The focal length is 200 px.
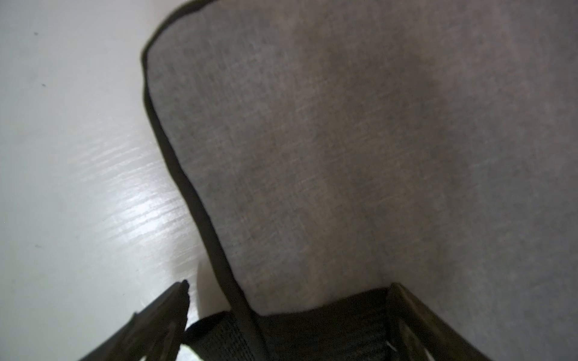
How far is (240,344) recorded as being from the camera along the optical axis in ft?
0.302

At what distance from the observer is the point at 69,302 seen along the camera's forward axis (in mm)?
96

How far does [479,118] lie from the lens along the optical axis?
0.095 metres

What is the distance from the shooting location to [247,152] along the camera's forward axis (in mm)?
91

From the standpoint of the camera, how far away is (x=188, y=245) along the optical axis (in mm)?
105

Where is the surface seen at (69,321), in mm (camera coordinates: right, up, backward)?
(-106, -64, -97)

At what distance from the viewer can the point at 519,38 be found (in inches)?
3.74

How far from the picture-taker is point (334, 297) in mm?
96

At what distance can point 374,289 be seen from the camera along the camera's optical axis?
0.096m

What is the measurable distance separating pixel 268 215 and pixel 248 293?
1.40 inches

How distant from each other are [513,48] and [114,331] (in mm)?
233

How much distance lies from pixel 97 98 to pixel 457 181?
17.2 cm

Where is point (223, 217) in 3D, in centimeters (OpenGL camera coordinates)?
(-3.0, -1.6, -9.3)

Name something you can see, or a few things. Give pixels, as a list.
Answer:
- black strap (312, 325)

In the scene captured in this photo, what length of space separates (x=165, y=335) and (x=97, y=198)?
67mm
